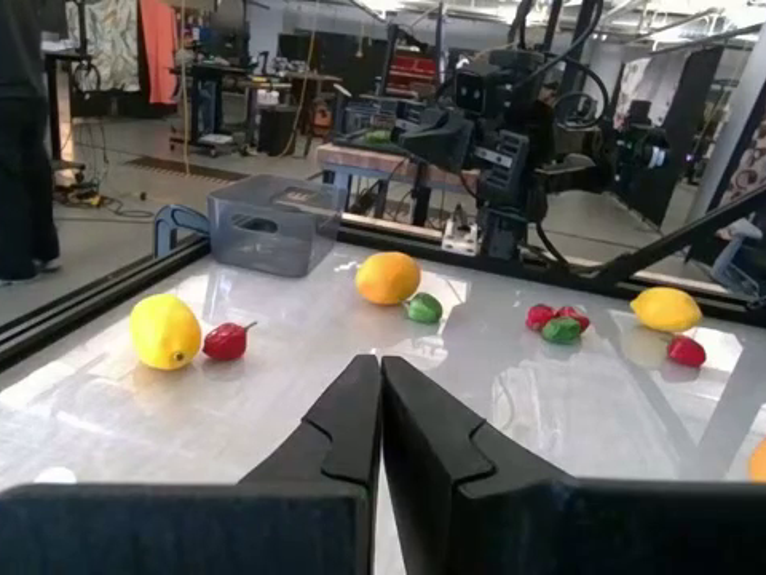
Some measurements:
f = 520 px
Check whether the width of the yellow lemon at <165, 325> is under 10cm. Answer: Yes
